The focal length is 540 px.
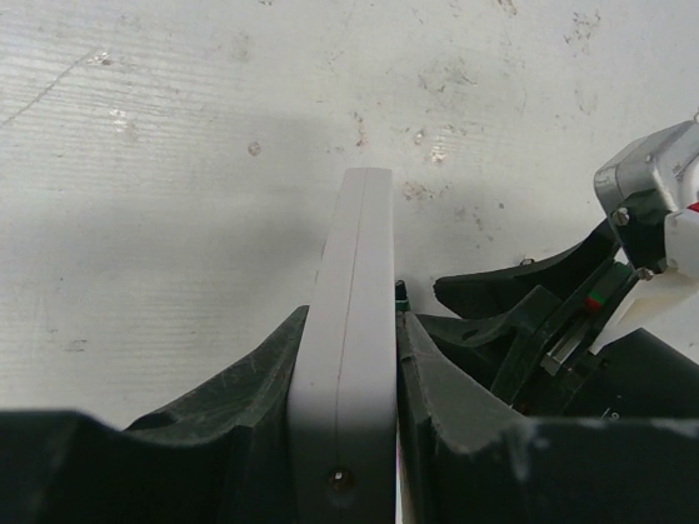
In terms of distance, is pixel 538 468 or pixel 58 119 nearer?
pixel 538 468

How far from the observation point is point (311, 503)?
0.325 feet

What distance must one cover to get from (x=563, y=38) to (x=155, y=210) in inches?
11.15

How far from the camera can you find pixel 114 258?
0.856 feet

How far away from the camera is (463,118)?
330mm

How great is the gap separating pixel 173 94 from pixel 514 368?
0.20 meters

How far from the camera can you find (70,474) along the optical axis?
0.04m

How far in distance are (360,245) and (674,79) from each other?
0.39 m

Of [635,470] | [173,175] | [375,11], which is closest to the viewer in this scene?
[635,470]

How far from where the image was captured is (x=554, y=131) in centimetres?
36.3

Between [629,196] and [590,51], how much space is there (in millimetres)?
249

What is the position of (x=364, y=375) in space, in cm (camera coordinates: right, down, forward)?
(0.3, 2.1, 9.9)

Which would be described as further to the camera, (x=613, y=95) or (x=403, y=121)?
(x=613, y=95)

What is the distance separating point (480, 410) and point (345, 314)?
4.5 centimetres

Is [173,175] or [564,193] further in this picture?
[564,193]

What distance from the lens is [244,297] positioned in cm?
29.0

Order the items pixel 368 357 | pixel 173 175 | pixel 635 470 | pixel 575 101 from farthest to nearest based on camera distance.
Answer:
pixel 575 101
pixel 173 175
pixel 368 357
pixel 635 470

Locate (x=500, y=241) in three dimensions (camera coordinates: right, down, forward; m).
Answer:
(0.101, -0.013, 0.357)

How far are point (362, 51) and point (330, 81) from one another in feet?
0.09

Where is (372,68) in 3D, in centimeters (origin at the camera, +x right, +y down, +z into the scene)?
(1.3, -10.8, 30.1)

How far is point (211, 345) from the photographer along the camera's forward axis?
0.29 meters

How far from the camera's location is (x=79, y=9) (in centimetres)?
24.0

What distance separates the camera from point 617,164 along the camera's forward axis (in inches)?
6.79
